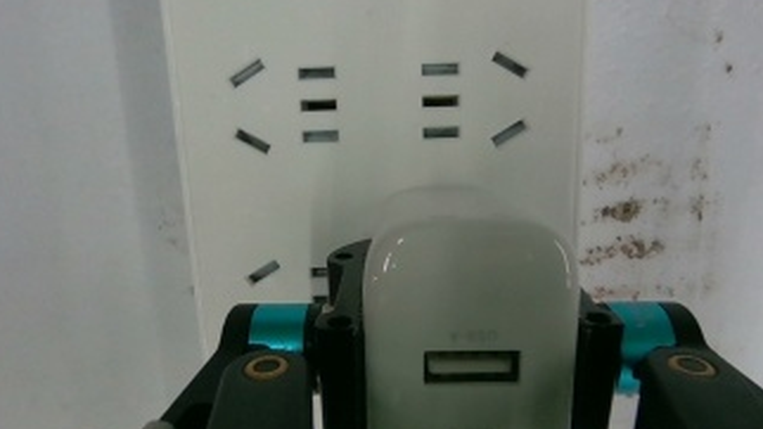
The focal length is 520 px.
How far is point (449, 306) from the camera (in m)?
0.075
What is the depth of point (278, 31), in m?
0.104
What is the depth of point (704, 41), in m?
0.131
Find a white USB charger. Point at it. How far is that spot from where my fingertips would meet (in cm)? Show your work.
Where the fingertips would meet: pixel (433, 283), depth ≈ 11.2 cm
White USB charger: pixel (472, 373), depth ≈ 7.7 cm
Forward = object depth - fingertip depth = 7.7 - 11.2 = -3.5 cm
Right of the fingertips ≈ 0.3 cm
Down from the fingertips ≈ 1.1 cm
Total distance = √(forward² + right² + down²) = √((-3.5)² + 0.3² + 1.1²) = 3.7 cm
